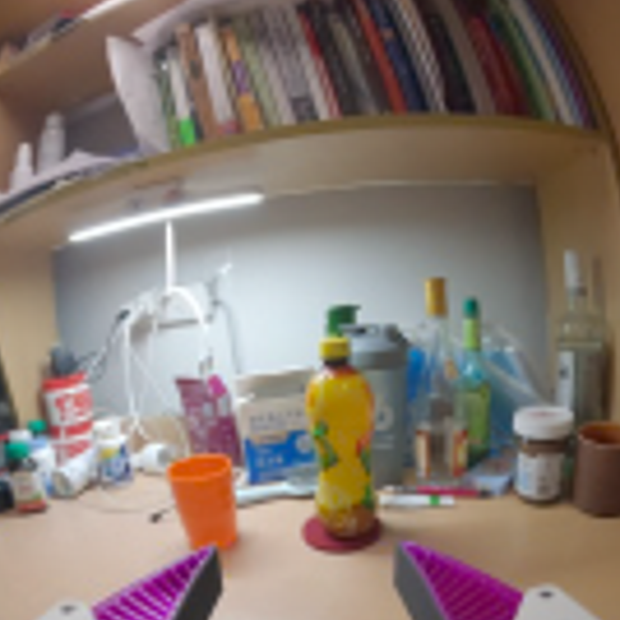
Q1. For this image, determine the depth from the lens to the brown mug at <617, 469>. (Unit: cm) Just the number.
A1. 32.6

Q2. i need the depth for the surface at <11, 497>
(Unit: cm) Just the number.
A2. 47.3

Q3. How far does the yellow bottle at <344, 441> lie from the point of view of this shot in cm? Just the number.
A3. 37.5

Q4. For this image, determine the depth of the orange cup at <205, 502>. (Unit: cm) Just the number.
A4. 37.6

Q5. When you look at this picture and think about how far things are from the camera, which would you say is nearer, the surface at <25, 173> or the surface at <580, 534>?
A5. surface at <580, 534>

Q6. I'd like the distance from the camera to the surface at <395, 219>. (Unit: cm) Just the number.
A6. 81.3

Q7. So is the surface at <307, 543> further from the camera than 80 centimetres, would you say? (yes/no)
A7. no

